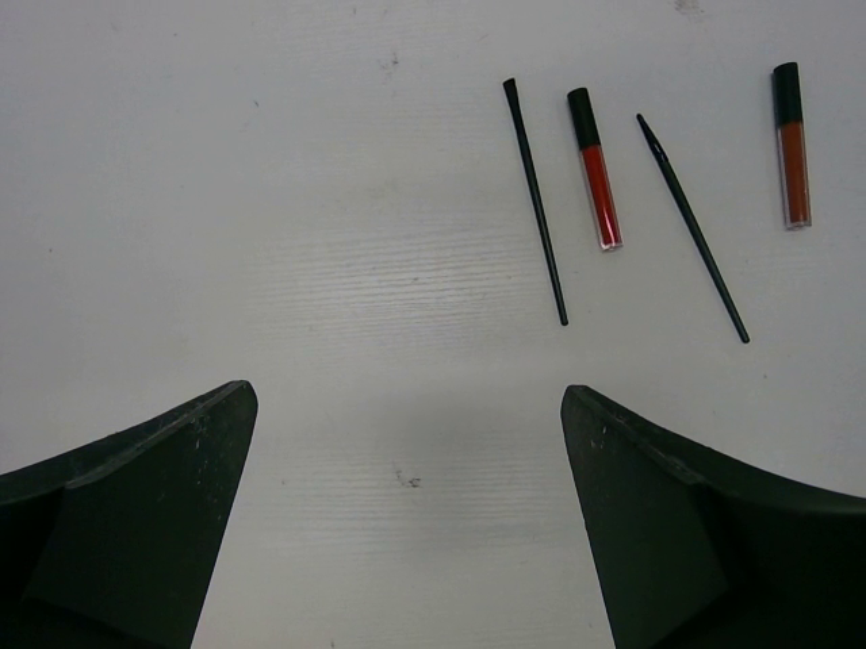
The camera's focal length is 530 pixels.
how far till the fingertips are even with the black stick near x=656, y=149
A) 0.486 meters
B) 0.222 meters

B)

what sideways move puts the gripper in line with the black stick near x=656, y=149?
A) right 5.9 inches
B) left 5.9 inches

A)

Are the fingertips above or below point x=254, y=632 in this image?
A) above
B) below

A)

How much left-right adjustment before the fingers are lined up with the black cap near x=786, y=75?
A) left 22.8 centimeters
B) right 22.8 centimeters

B)

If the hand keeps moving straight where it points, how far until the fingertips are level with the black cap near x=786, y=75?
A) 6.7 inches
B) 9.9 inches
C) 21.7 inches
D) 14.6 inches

B)

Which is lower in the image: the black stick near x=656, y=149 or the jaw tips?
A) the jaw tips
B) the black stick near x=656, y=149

A)

